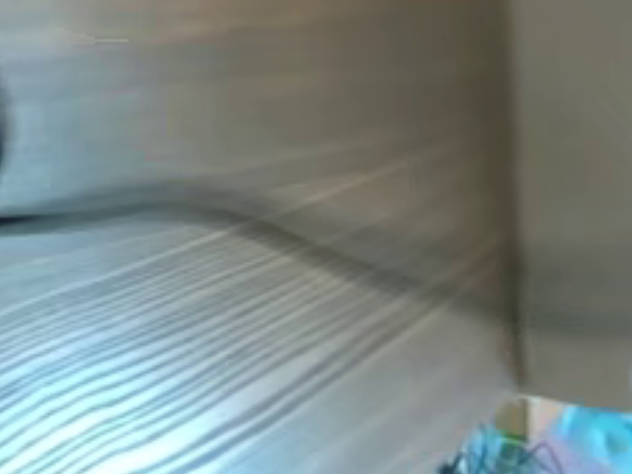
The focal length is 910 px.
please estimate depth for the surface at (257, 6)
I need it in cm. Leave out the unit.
55.8
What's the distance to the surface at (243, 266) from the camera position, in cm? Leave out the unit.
57.2
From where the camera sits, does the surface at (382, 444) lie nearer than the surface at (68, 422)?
nope
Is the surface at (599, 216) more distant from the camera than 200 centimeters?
nope
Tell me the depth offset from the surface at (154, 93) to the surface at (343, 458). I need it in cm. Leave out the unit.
20.0
